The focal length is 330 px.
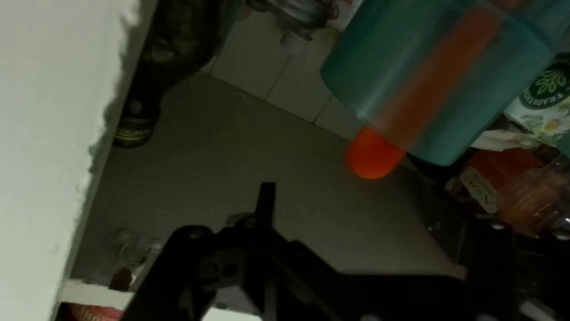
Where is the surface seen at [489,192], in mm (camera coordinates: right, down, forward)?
(222, 34, 360)

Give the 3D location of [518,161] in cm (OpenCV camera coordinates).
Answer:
(23.9, 0.0, 34.0)

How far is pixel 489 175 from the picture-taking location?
367 mm

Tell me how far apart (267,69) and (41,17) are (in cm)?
36.4

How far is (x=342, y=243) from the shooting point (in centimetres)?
30.0

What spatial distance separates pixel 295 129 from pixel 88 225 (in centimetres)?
28.9

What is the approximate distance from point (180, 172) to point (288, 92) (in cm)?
23.0

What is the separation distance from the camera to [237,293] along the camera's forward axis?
20.7 cm

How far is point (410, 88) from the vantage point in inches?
5.47

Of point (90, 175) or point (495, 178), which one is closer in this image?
point (90, 175)

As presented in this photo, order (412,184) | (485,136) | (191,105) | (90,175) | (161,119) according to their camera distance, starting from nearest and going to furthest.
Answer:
1. (90,175)
2. (485,136)
3. (161,119)
4. (191,105)
5. (412,184)

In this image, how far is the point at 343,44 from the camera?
0.16 meters

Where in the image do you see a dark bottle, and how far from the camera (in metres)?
(178, 49), 0.150 metres

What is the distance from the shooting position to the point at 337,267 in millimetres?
273

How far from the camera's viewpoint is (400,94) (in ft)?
0.46

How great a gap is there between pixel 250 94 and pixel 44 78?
0.37 meters

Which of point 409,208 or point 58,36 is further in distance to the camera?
point 409,208

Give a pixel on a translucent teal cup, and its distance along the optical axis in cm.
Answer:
(449,84), 13.6 cm

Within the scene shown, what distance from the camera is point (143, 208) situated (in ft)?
0.72

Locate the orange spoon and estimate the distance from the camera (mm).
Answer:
(375, 153), 149 mm
